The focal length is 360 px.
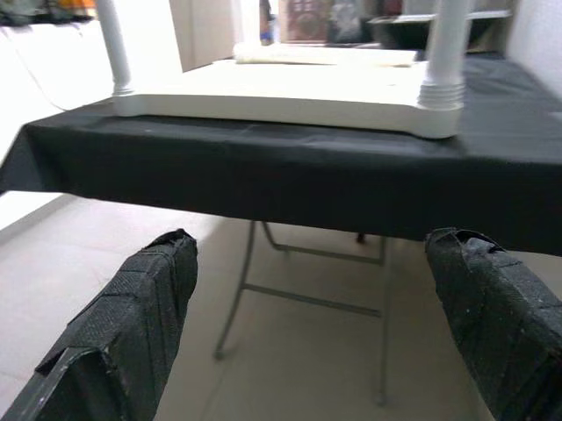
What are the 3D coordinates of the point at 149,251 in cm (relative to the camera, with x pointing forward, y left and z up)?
(9.0, 3.4, -1.2)

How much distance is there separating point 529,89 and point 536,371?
26.01 inches

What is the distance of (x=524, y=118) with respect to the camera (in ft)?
1.455

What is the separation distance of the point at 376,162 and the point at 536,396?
1.093 feet

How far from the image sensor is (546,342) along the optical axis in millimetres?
61

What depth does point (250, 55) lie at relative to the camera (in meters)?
0.796

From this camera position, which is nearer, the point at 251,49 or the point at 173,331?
the point at 173,331

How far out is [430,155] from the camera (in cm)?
36.9

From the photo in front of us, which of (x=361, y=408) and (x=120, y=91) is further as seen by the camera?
(x=361, y=408)

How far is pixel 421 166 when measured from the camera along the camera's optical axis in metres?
0.370

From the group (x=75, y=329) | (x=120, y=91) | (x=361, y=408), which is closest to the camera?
(x=75, y=329)

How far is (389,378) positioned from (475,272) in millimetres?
881

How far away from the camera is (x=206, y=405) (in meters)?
0.816

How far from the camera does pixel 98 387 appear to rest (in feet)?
0.198

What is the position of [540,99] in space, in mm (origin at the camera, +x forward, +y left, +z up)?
(517, -379, 153)

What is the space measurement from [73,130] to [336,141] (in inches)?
15.58

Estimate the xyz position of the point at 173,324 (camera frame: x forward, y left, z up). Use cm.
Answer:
(8.4, 2.6, -2.9)

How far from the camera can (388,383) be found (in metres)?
0.825

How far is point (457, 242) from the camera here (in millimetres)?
88

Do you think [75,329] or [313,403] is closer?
[75,329]

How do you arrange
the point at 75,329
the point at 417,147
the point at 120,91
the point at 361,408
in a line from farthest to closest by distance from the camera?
the point at 361,408 > the point at 120,91 > the point at 417,147 > the point at 75,329

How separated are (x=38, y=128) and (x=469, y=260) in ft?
2.114
